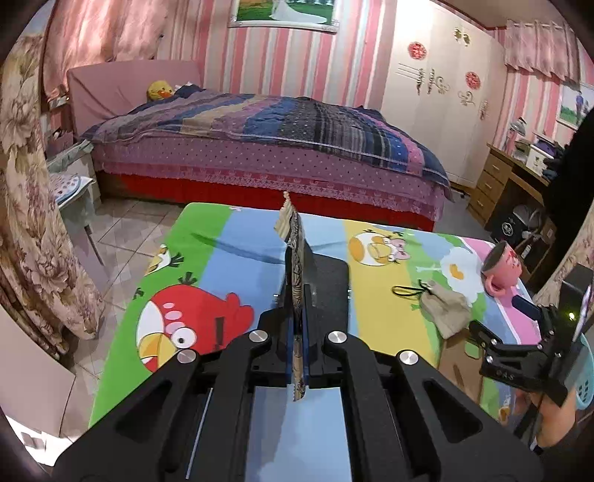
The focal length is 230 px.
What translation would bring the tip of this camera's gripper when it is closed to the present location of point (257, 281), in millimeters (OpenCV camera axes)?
(-47, 21, 141)

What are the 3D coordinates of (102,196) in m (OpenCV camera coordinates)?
(-1.340, -0.275, 1.143)

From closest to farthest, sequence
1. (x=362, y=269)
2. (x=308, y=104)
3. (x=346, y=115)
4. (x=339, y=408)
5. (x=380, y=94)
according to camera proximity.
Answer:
(x=339, y=408), (x=362, y=269), (x=346, y=115), (x=308, y=104), (x=380, y=94)

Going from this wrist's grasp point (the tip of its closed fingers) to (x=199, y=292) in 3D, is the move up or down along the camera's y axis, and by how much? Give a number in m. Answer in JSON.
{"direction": "down", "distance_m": 0.031}

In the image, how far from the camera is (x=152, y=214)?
3.639 feet

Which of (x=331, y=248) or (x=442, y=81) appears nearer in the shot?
(x=331, y=248)

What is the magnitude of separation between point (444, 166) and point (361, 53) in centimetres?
167.0

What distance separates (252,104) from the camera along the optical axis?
1.396 meters

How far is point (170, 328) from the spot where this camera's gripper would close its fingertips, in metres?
0.163

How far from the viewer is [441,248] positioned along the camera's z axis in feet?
1.190

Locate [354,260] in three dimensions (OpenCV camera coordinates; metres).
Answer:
(0.082, 0.034, 0.317)

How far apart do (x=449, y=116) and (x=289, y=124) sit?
2049 mm

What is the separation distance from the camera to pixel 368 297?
0.271 metres

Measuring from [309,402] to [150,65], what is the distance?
99.38 inches

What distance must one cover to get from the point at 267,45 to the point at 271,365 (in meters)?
3.055

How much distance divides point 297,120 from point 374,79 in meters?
2.058

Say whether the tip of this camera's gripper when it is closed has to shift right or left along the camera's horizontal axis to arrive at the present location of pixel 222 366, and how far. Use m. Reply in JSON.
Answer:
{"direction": "left", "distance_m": 0.023}

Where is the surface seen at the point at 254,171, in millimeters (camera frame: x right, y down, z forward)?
(-188, -290, 991)

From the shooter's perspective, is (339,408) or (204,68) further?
(204,68)

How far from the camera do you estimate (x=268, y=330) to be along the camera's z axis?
0.085 meters

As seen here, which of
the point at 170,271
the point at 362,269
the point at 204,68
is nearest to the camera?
the point at 170,271

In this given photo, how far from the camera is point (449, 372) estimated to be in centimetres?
18.6

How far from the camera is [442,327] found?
0.752 ft

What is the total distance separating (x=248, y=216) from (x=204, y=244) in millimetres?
92

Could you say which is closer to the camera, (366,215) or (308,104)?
(366,215)

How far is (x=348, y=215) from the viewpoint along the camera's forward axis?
3.530ft

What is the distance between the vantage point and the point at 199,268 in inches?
10.68
